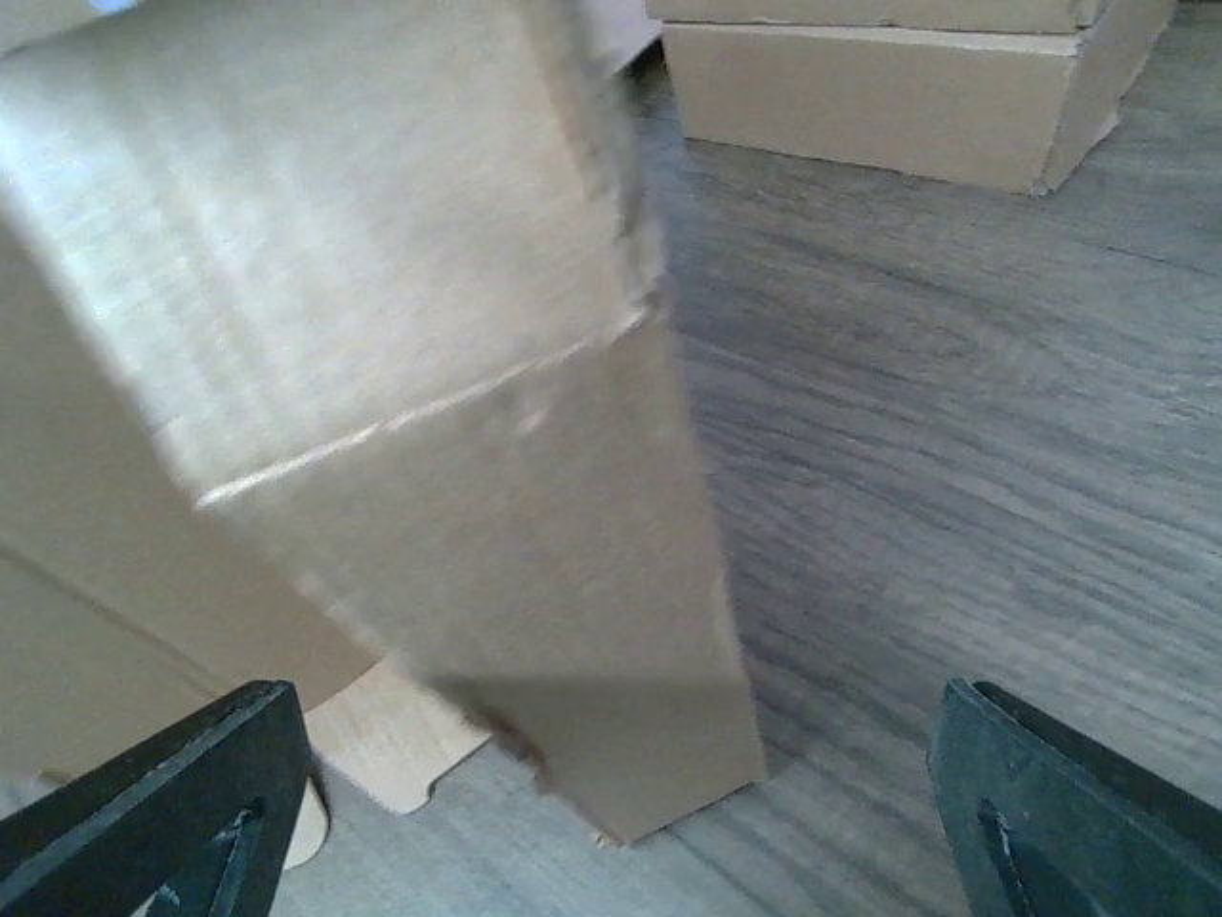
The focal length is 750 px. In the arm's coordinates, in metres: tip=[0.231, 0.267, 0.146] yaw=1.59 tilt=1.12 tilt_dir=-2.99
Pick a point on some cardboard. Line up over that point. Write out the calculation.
Cardboard: pixel (957, 106)
Going straight down, the gripper lands at: (748, 886)
Error right in the picture ≈ 0.119 m
Error up in the picture ≈ 0.266 m
Picture right, in the arm's axes = (cos(yaw), sin(yaw)) = (cos(1.59), sin(1.59)) = (-0.019, 1.000)
Picture up, in the arm's axes = (-sin(yaw), cos(yaw)) = (-1.000, -0.019)
Move = error right × picture right + error up × picture up = 0.119 × (-0.019, 1.000) + 0.266 × (-1.000, -0.019) = (-0.268, 0.114) m
New position = tip + move = (0.231, 0.267) + (-0.268, 0.114) = (-0.037, 0.381) m
Length of the move = √((-0.268)² + 0.114²) = 0.291 m
Already lined up (within 0.02 m)? 0.291 ≥ 0.02, so no
